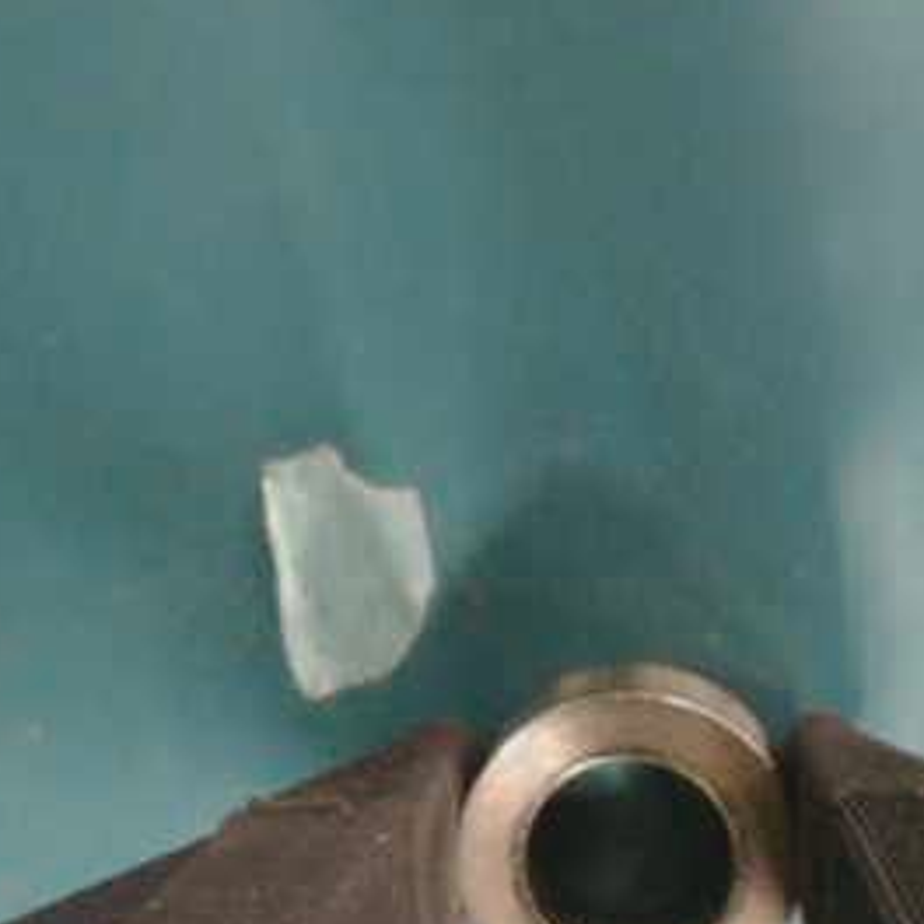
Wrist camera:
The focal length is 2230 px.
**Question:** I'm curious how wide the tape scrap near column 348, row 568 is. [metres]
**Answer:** 0.012 m

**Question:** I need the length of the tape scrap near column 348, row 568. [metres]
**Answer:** 0.018 m

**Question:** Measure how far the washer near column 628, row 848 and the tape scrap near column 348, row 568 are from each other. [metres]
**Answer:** 0.032 m

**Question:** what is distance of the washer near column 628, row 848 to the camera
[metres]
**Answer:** 0.176 m

